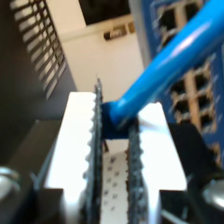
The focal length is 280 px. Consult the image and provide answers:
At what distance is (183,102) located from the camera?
0.190 meters

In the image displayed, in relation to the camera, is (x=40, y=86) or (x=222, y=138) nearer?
(x=222, y=138)

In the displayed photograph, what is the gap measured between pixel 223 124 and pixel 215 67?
0.137 ft

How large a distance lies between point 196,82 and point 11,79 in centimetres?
23.2

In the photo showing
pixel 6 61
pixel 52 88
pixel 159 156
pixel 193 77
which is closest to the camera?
pixel 159 156

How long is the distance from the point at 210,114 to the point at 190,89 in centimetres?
2.3

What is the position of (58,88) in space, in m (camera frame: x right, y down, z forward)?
(-0.090, -0.039, 0.485)

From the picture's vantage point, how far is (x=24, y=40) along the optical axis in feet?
1.301

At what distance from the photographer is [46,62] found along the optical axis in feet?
1.514

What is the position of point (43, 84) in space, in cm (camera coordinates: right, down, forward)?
(-10.1, -4.0, 42.5)

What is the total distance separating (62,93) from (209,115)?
347 mm

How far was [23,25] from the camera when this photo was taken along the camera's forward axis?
40.7 centimetres

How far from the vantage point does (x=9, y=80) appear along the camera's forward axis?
0.336 metres

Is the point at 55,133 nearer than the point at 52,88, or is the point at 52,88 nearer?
the point at 55,133

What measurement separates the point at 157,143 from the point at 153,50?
10.8cm

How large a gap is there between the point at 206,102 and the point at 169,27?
2.20 inches

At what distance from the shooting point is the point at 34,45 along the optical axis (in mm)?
428

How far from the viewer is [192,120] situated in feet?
0.640

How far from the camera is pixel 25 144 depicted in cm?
8.4

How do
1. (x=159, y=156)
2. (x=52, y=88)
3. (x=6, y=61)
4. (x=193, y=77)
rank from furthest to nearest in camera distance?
(x=52, y=88) > (x=6, y=61) > (x=193, y=77) > (x=159, y=156)

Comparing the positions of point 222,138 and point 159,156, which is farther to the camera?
point 222,138

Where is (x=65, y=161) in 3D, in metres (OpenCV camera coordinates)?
(-0.012, 0.013, 0.077)

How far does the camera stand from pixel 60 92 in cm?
49.2
